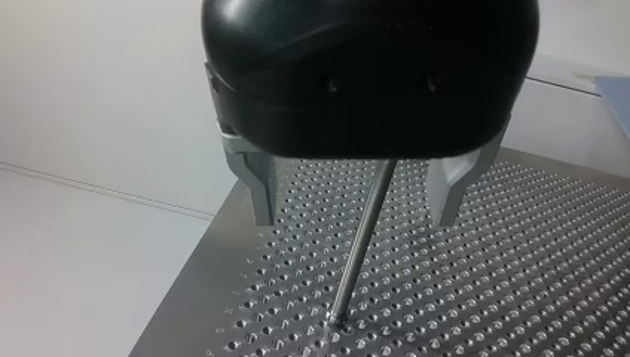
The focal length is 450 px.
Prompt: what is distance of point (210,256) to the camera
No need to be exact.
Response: 39 centimetres

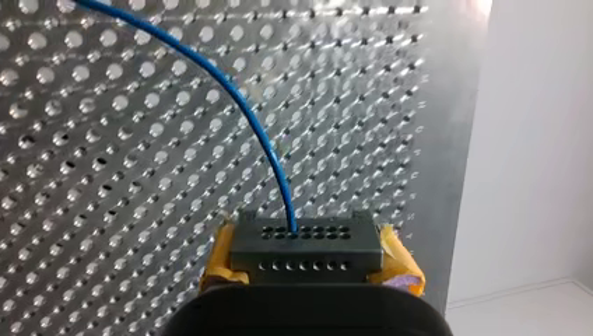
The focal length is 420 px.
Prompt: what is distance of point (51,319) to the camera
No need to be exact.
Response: 32 centimetres

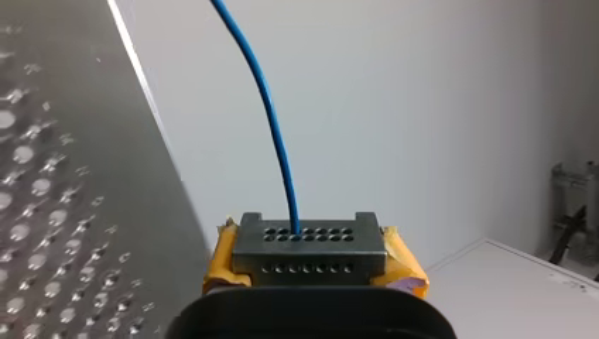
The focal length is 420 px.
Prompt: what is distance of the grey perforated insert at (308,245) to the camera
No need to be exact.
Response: 12 centimetres

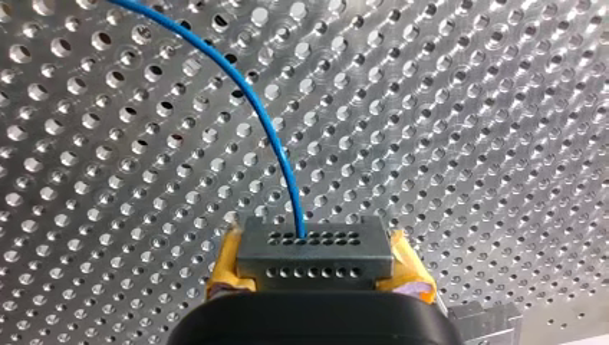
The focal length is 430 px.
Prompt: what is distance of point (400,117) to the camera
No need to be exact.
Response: 26 centimetres

